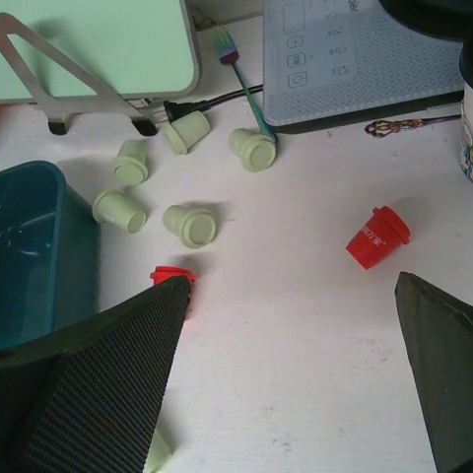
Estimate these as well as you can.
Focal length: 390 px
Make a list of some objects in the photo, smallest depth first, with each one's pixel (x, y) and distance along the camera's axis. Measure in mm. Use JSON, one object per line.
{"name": "red small cup", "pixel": [385, 231], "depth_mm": 281}
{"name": "pale green small cup", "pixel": [195, 228], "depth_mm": 330}
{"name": "pale green small cup", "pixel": [256, 152], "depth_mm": 351}
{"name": "pale green small cup", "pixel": [112, 206], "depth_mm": 356}
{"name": "pale green small cup", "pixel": [129, 168], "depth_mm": 380}
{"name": "pale green small cup", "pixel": [183, 133], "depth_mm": 384}
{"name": "iridescent metal fork", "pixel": [227, 51], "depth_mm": 453}

